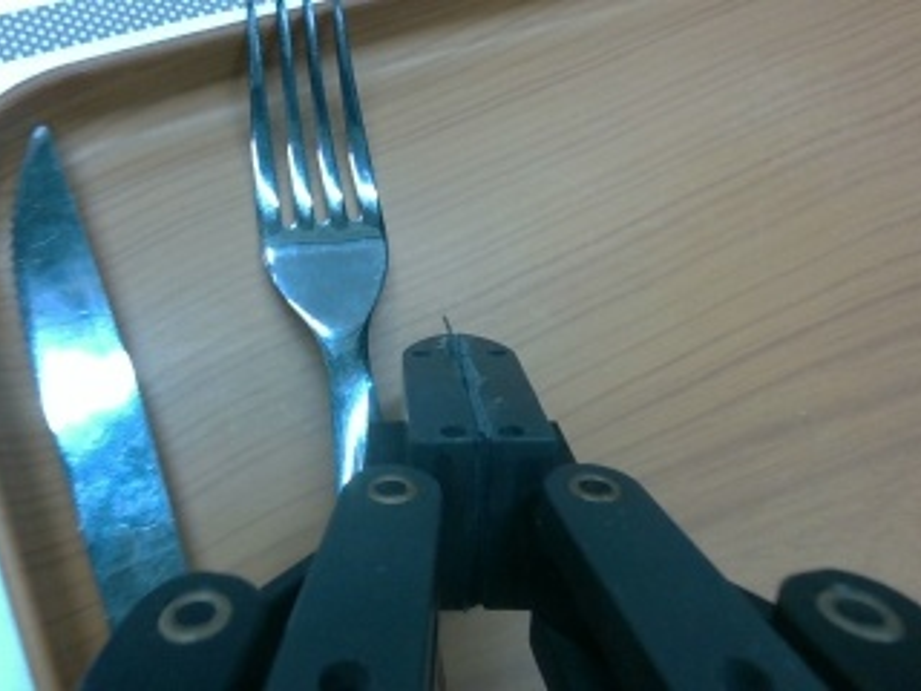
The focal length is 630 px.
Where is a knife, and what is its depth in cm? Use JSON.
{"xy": [82, 401], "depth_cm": 10.5}
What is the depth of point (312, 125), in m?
0.131
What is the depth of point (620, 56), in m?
0.149
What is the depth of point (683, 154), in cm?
14.5
